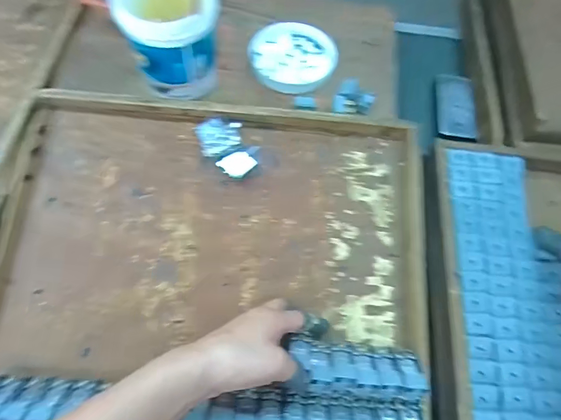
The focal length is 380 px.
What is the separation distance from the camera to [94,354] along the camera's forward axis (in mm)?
424

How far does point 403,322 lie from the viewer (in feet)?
1.46

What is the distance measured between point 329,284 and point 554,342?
0.817 feet

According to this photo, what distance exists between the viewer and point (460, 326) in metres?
0.41

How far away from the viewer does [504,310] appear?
0.42 metres

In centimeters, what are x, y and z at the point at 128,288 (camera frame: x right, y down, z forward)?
(-18.0, 9.2, 44.7)

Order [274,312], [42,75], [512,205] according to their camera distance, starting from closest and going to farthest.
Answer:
[274,312]
[512,205]
[42,75]

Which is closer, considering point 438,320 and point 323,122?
point 438,320

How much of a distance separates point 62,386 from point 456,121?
2.010 ft

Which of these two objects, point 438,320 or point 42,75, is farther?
point 42,75

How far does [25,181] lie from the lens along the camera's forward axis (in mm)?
460

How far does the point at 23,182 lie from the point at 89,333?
7.83 inches

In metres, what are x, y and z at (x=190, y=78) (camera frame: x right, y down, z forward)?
(-0.119, -0.173, 0.500)

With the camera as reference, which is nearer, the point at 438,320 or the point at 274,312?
the point at 274,312

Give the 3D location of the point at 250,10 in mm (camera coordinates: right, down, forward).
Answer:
(-52, -345, 656)

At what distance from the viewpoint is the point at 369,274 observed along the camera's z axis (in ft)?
1.52

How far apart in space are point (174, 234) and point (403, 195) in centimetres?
28.9

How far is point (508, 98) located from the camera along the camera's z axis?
0.56 m

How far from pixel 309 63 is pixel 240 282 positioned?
13.65 inches

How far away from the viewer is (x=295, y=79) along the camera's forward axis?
571 mm

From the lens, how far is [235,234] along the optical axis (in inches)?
18.46

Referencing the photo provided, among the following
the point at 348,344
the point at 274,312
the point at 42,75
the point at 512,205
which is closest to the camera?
the point at 274,312

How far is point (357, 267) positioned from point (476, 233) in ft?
0.48
